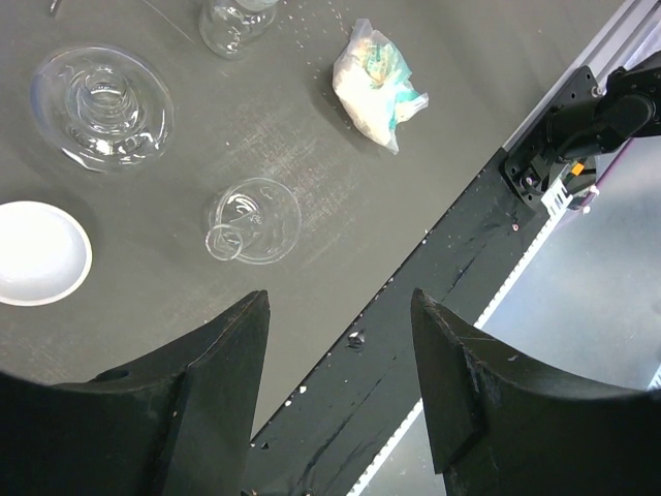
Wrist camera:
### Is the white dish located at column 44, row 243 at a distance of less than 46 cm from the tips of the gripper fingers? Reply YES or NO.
YES

